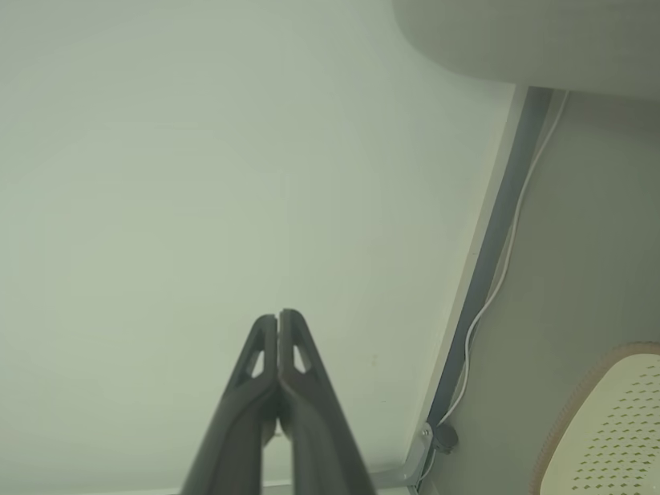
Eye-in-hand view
**Judge whether point (57, 430) lies more than 200 centimetres away from the camera. True or false?**
false

**Judge whether point (181, 102) lies more than 120 centimetres away from the camera. True or false?**
false

**Judge whether point (107, 217) lies more than 80 centimetres away from the camera. True or false?**
false

**Judge whether point (174, 349) lies more than 100 centimetres away from the camera. True or false?**
false

**Judge whether point (99, 36) lies more than 30 centimetres away from the camera. True or false?**
true

**Judge whether point (148, 358) lies more than 130 centimetres away from the camera. True or false?**
false

**Between point (174, 349) and point (57, 430), what's the distance in centimeters?**
about 33.9 centimetres

**Roughly how far is point (181, 102) from point (354, 383) in the actual scene in centimeters?**
about 67.0 centimetres

